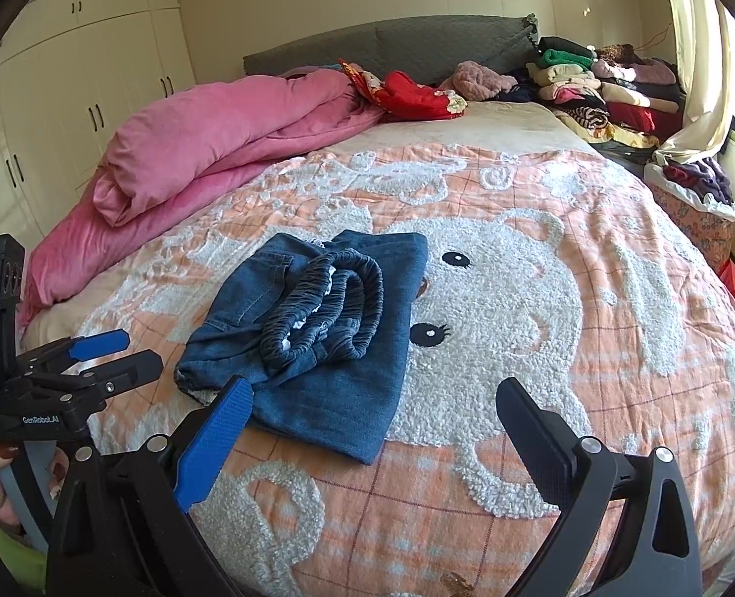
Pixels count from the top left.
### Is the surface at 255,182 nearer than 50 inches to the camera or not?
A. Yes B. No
A.

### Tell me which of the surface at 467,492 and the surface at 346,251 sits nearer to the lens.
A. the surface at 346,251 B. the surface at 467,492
B.

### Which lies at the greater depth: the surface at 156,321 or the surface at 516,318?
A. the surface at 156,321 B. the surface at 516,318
A.

